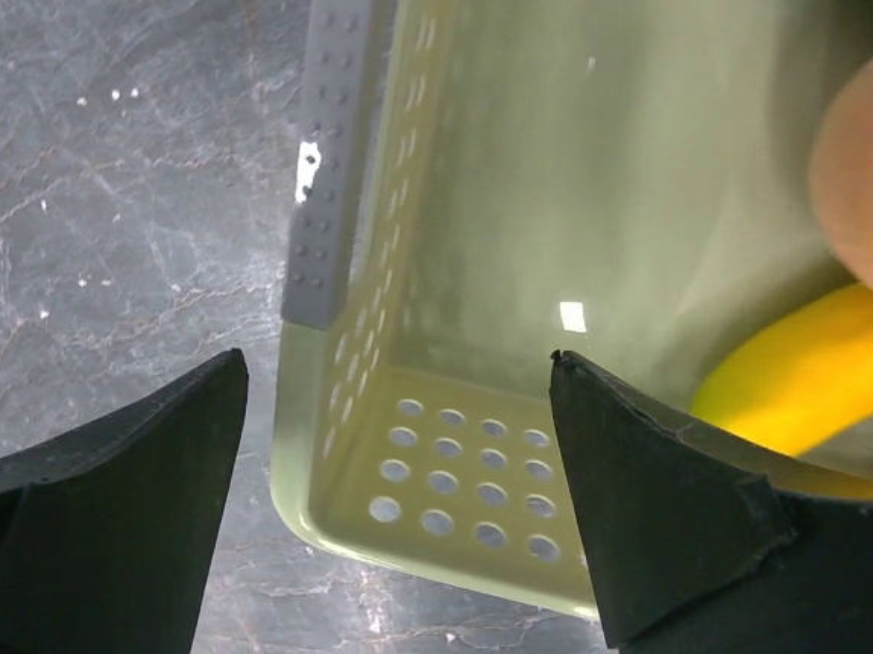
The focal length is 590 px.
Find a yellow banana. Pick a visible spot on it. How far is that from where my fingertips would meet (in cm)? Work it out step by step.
Where the fingertips would meet: at (396, 358), depth: about 14.9 cm
Yellow banana: at (809, 377), depth: about 17.3 cm
Ahead = object depth - fingertip depth = 17.3 - 14.9 = 2.4 cm
Right of the fingertips: about 12.2 cm
Down from the fingertips: about 0.8 cm
Total distance = sqrt(ahead^2 + right^2 + down^2) = sqrt(2.4^2 + 12.2^2 + 0.8^2) = 12.5 cm
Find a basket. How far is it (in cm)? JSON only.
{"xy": [608, 93], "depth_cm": 17.9}
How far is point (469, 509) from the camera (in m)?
0.170
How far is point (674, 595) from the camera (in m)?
0.083
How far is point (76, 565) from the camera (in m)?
0.071
